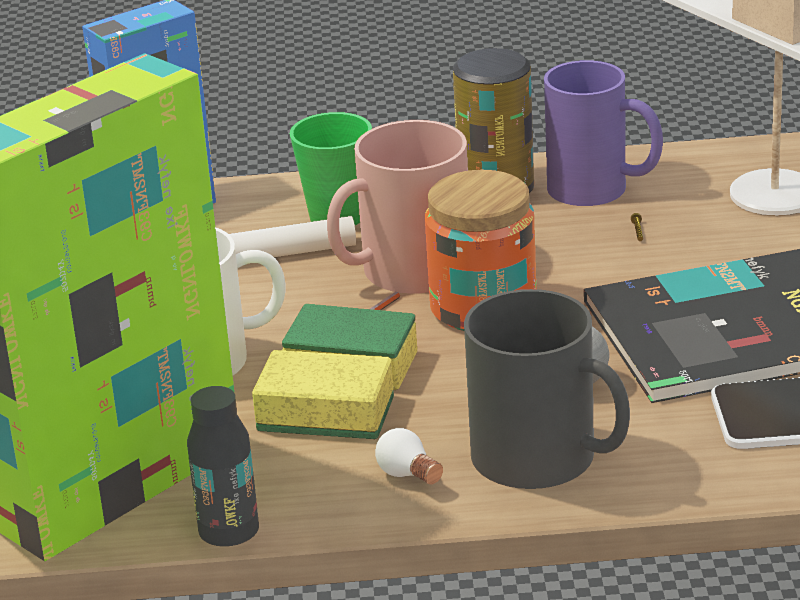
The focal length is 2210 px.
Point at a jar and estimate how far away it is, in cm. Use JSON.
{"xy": [477, 241], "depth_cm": 168.2}
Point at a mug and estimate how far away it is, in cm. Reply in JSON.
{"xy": [591, 133], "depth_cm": 186.3}
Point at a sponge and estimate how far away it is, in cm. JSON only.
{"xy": [355, 334], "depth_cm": 167.2}
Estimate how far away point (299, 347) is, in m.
1.668
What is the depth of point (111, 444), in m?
1.517
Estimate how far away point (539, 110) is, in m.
3.462
